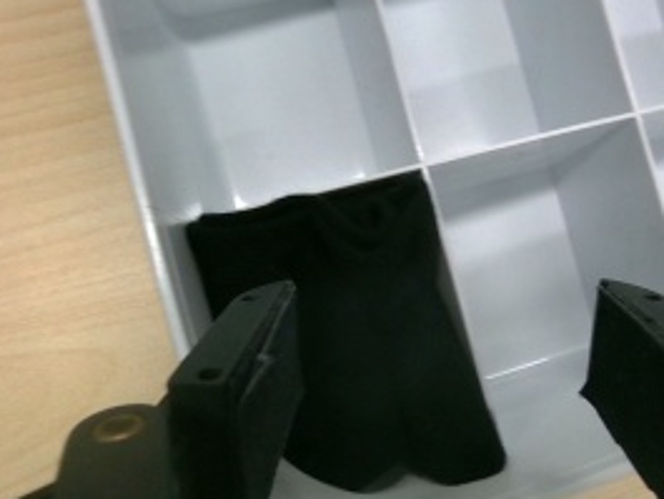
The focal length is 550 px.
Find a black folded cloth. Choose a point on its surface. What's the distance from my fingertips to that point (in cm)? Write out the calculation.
Where the fingertips would meet: at (440, 322), depth ≈ 11.4 cm
Black folded cloth: at (364, 324), depth ≈ 13.4 cm
Ahead = object depth − fingertip depth = 13.4 − 11.4 = 2.0 cm
Right of the fingertips ≈ -1.7 cm
Down from the fingertips ≈ 0.2 cm
Distance = √(ahead² + right² + down²) = √(2.0² + (-1.7)² + 0.2²) = 2.6 cm
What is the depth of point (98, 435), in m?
0.065
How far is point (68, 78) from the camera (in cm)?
17.5
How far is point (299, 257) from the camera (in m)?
0.124
